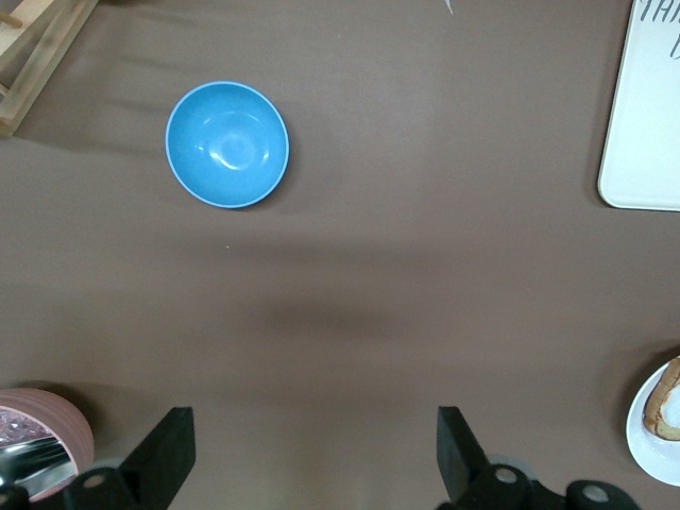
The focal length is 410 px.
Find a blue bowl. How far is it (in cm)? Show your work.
Position in the image: (227, 143)
Opposite edges: (227, 82), (227, 207)
Apparent span = 207 - 82 = 125 px
Physical span ~ 13.7 cm
Depth = focal length * physical span / apparent span = 410 * 13.7 / 125 = 44.9 cm
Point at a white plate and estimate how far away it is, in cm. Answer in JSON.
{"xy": [657, 456], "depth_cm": 59.4}
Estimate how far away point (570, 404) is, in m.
0.59
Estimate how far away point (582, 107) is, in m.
0.50
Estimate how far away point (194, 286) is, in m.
0.54
